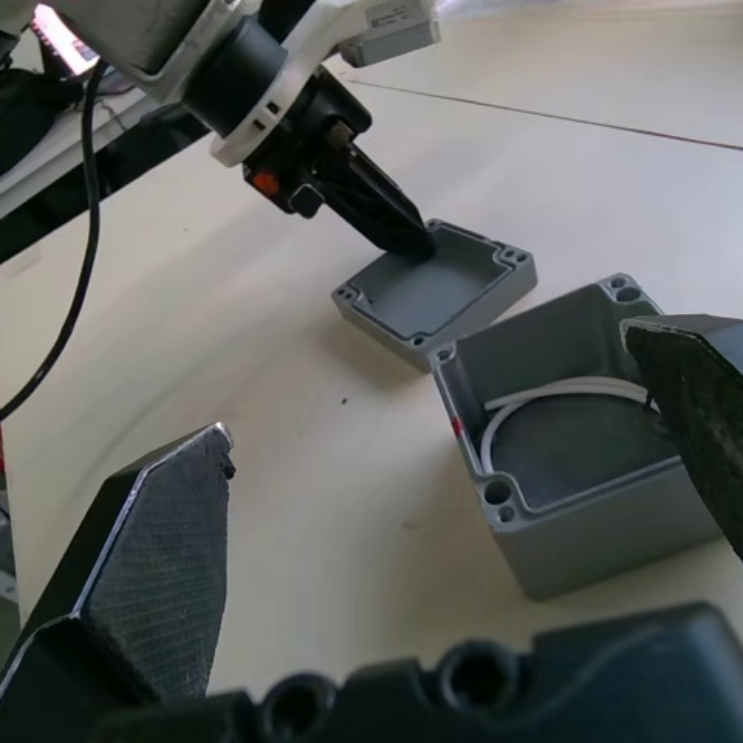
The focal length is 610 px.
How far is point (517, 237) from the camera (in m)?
0.324
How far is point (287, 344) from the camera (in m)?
0.340
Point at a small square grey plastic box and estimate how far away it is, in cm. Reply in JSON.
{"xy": [587, 499], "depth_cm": 15.8}
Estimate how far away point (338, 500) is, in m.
0.247
